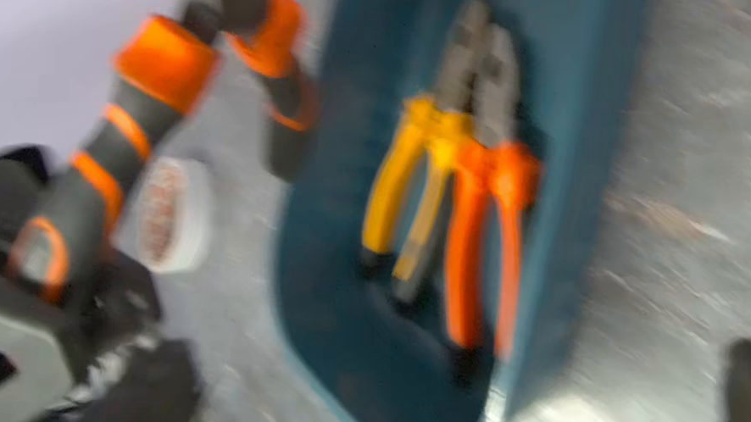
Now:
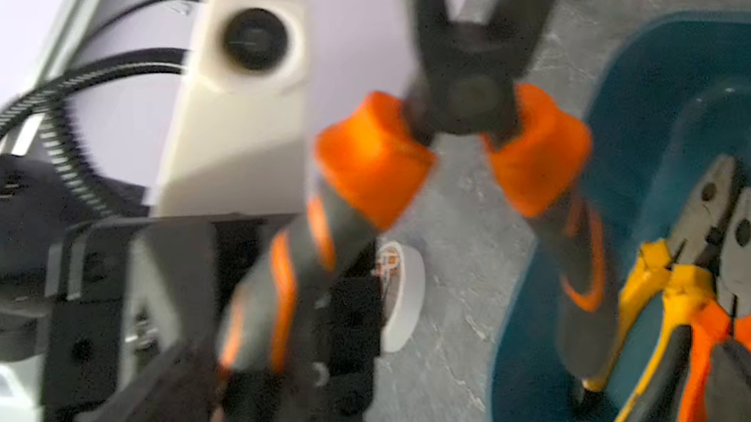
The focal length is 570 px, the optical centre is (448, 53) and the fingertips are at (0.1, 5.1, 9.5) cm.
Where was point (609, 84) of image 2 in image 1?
out of view
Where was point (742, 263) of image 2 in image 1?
[497, 99]
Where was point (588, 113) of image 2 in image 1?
out of view
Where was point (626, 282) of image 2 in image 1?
[393, 139]
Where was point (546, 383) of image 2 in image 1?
[331, 256]
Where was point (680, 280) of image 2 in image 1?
[443, 127]
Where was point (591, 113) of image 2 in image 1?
out of view
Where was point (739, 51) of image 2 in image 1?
out of view
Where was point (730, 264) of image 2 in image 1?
[486, 103]
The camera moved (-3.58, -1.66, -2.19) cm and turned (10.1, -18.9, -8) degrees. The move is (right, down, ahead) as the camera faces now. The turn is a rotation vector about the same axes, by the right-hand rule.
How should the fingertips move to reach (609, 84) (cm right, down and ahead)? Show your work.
Match in image 1: out of view, so can't triangulate
Estimated depth ≈ 33.7 cm
Right of the camera = (x - centre x) × depth / focal length = (609 - 448) × 33.7 / 570 = 9.5 cm
Down from the camera = (y - centre y) × depth / focal length = (84 - 53) × 33.7 / 570 = 1.8 cm
From the fingertips = (right, down, depth) - fingertips = (9.5, 1.8, 33.7) - (0.1, 5.1, 9.5) = (9.4, -3.3, 24.2) cm
Is that point where the fingertips would close? no
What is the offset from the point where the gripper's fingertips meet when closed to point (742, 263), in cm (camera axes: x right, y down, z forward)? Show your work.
Match in image 1: (497, 99)
Lens distortion: small
Corrected for the turn = (497, 99) rotated by (-10.1, 18.9, 8) degrees = (689, 234)
Shift in x = 689 - 742 = -53 px
Pixels from centre = 689 - 448 = 241 px
Depth = (focal length × move right - pixels from centre × move ahead) / shift = (570 × (-3.58) - 241 × (-2.19)) / (-53) = (-2040.6 - (-527.79)) / (-53) = -1512.81 / (-53) = 28.5 cm
Right of the camera ≈ 14.7 cm
Down from the camera ≈ 9.8 cm
From the fingertips = (right, down, depth) - fingertips = (14.7, 9.8, 28.5) - (0.1, 5.1, 9.5) = (14.6, 4.7, 19.0) cm
Is that point where the fingertips would close? no
